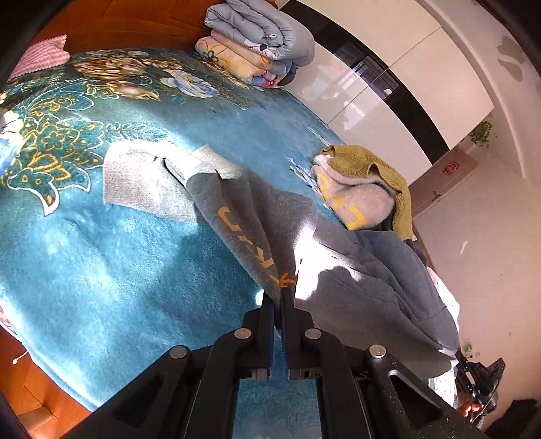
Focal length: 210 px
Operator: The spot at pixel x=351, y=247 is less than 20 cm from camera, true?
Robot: No.
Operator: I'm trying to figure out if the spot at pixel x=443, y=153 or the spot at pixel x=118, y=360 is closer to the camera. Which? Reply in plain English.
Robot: Should be the spot at pixel x=118, y=360.
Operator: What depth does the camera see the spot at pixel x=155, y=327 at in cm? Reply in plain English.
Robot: The depth is 12.1 cm.
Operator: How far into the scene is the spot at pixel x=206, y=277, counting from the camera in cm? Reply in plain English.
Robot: 17.3 cm, roughly.
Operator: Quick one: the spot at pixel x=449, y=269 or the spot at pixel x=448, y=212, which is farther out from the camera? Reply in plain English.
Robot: The more distant is the spot at pixel x=448, y=212.
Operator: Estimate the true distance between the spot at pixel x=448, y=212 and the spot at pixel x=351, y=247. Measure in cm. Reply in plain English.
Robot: Around 306.7 cm.
